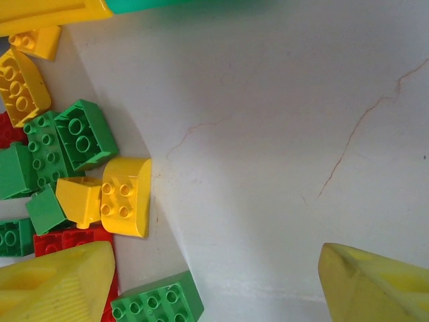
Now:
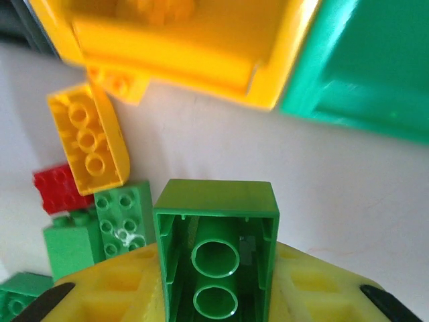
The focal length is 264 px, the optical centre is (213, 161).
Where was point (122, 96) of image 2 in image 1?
[31, 51]
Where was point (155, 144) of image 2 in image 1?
[67, 86]
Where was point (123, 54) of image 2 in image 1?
[14, 12]
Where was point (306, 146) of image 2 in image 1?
[163, 47]
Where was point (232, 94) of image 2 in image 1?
[80, 12]
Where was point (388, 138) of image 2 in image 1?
[218, 18]
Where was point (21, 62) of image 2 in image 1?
out of view
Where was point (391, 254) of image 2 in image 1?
[253, 110]
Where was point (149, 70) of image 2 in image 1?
[33, 18]
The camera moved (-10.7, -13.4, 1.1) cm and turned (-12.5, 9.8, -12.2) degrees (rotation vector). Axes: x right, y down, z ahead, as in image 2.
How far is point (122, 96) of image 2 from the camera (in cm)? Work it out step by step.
Match in image 1: (31, 51)
Lens distortion: small
Without the rotation = (31, 51) rotated by (12.5, -9.8, 12.2) degrees = (-39, -107)
Disparity in y = -107 - 96 = -203 px
Pixels from centre = -107 - 161 = -268 px
Depth = (focal length × move down - pixels from centre × move ahead) / disparity = (264 × (-13.4) - (-268) × 1.1) / (-203) = (-3537.6 - (-294.8)) / (-203) = -3242.8 / (-203) = 16.0 cm
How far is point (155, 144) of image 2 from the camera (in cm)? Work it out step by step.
Match in image 1: (67, 86)
Lens distortion: small
Without the rotation = (67, 86) rotated by (12.5, -9.8, 12.2) degrees = (11, -39)
Disparity in y = -39 - 144 = -183 px
Pixels from centre = -39 - 161 = -200 px
Depth = (focal length × move down - pixels from centre × move ahead) / disparity = (264 × (-13.4) - (-200) × 1.1) / (-183) = (-3537.6 - (-220)) / (-183) = -3317.6 / (-183) = 18.1 cm
